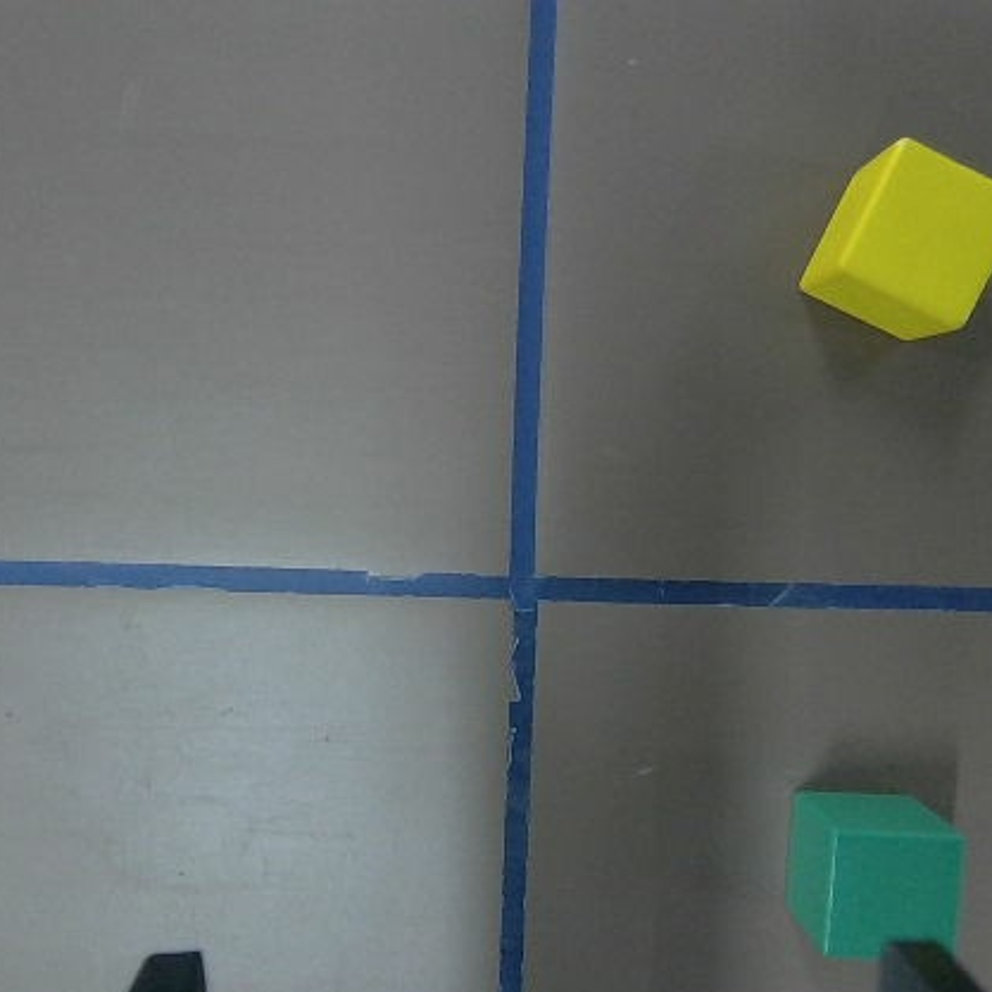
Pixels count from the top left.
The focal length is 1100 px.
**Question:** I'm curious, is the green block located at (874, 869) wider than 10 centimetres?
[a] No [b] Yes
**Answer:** a

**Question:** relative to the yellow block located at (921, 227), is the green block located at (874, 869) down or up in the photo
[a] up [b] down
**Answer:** b

